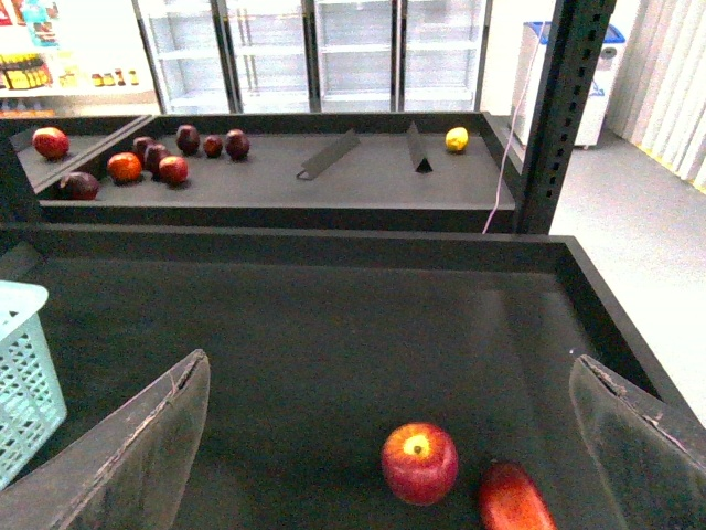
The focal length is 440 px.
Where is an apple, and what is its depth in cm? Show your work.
Position in the image: (420, 458)
Edge pixels: (382, 464), (458, 464)
Size in pixels = 458 − 382 = 76 px
Physical size ≈ 8.0 cm
Distance = focal length × physical size / size in pixels = 440 × 8.0 / 76 = 46.3 cm
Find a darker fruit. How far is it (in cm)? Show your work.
Position in the image: (236, 140)
Edge pixels: (237, 129), (237, 159)
Size in pixels = 159 − 129 = 30 px
Physical size ≈ 8.8 cm
Distance = focal length × physical size / size in pixels = 440 × 8.8 / 30 = 129.1 cm
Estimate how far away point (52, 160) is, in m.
1.38
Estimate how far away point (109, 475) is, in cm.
6.5
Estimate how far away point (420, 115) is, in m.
1.49
